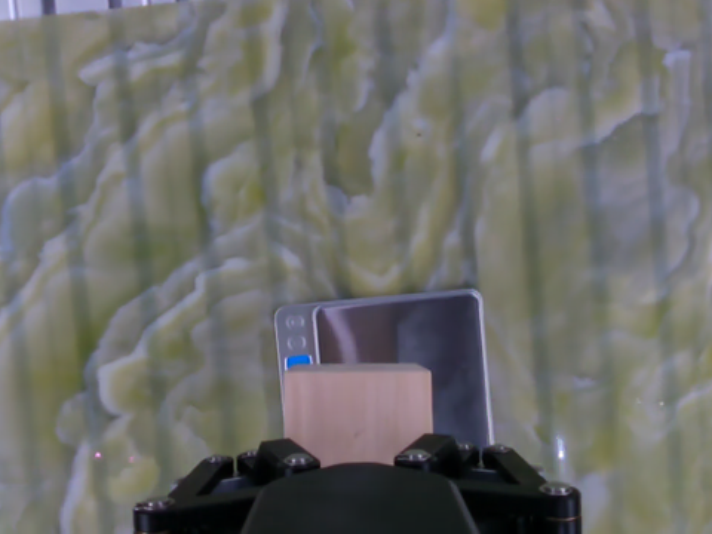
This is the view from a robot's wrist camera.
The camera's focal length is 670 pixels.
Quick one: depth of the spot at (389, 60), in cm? 41.3 centimetres
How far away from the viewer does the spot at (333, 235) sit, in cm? 41.7 centimetres
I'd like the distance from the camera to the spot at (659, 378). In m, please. 0.425 metres
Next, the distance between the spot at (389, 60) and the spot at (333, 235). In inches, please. 4.4 inches
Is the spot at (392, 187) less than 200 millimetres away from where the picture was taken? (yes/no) no
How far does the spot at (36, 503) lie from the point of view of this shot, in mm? 417 millimetres
